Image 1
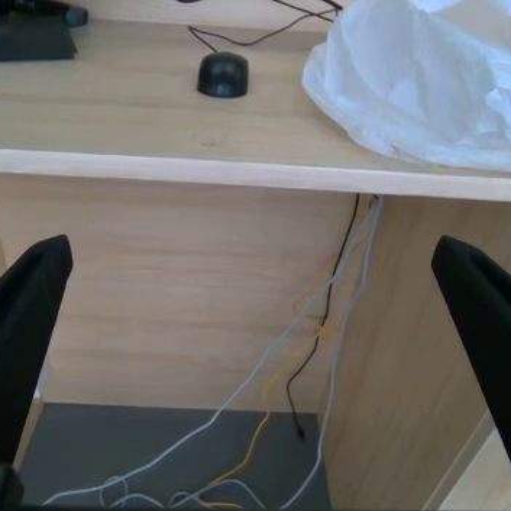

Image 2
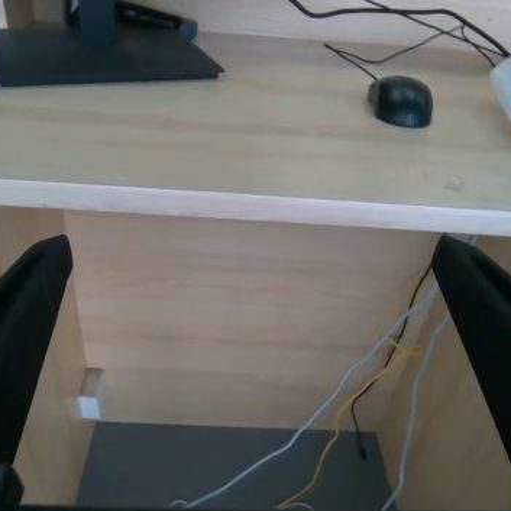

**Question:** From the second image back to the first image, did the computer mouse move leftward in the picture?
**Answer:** Yes

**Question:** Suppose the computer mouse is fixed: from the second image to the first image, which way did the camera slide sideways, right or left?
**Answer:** Right

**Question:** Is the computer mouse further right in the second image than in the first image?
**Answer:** Yes

